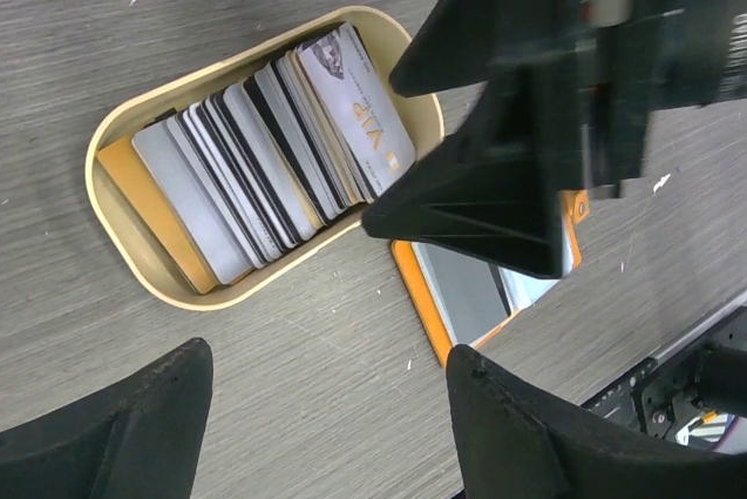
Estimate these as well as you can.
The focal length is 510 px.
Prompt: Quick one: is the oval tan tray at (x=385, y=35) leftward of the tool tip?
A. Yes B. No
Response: B. No

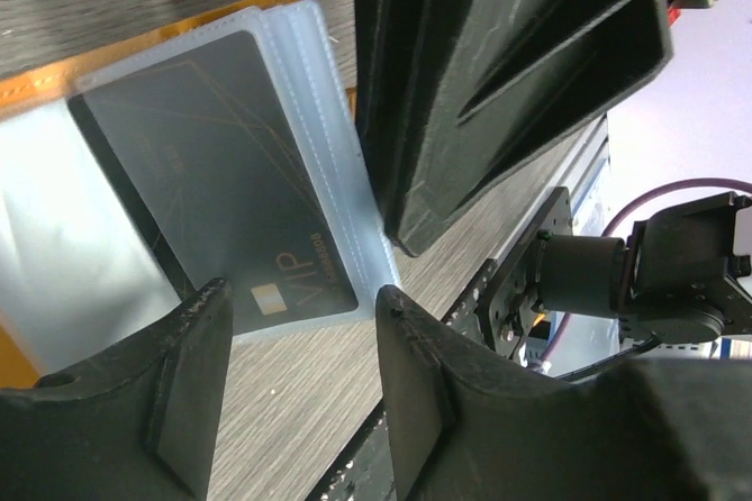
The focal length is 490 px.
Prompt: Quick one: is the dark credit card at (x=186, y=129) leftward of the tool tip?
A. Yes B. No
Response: A. Yes

